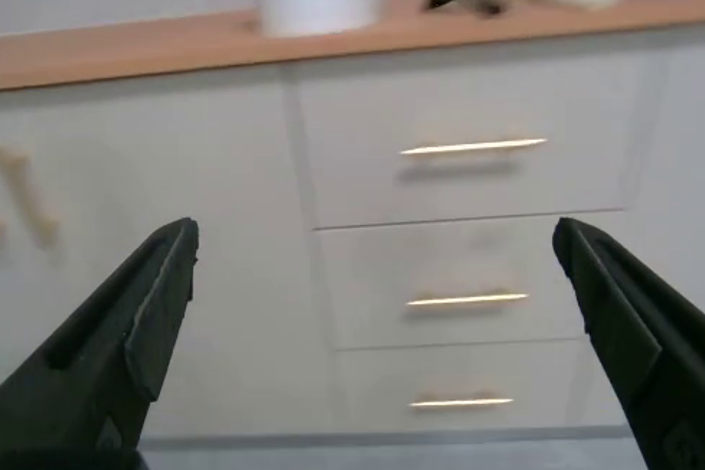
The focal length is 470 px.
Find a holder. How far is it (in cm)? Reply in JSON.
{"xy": [315, 5], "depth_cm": 49.8}
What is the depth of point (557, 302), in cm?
70.4
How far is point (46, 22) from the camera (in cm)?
106.2
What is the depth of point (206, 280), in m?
0.70
